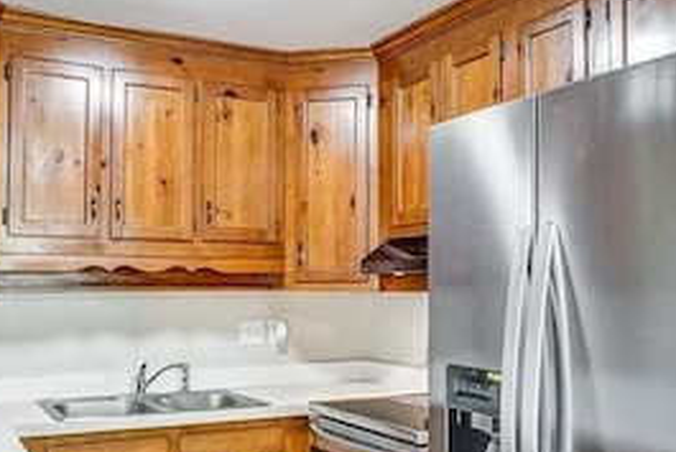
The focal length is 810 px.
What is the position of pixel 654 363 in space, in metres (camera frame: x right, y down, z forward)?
(0.54, 0.24, 1.34)

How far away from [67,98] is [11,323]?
91cm

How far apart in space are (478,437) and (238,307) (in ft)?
6.73

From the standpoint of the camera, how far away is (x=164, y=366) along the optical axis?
346cm

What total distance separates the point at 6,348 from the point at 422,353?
1711 mm

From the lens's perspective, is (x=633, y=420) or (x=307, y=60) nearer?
(x=633, y=420)

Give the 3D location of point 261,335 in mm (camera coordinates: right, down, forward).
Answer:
(-350, 516, 3714)

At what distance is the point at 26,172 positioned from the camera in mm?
2990

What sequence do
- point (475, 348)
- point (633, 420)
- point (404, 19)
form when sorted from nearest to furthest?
point (633, 420) < point (475, 348) < point (404, 19)

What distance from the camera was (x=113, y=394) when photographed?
10.9ft

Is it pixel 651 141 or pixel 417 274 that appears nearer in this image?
pixel 651 141

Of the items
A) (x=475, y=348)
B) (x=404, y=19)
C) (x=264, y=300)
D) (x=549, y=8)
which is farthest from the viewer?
(x=264, y=300)

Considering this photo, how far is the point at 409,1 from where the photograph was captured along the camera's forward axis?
2.86 metres

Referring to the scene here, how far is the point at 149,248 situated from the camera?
317 cm

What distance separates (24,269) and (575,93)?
215 cm

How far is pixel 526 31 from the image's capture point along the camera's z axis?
2562 mm

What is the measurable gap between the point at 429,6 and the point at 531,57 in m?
0.52

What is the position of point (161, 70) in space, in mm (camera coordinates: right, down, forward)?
(-671, -578, 3252)

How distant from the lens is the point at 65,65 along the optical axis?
10.1 feet

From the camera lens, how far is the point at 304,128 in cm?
343

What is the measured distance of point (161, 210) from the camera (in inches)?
126

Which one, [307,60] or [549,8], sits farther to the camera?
[307,60]

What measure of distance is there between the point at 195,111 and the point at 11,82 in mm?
664
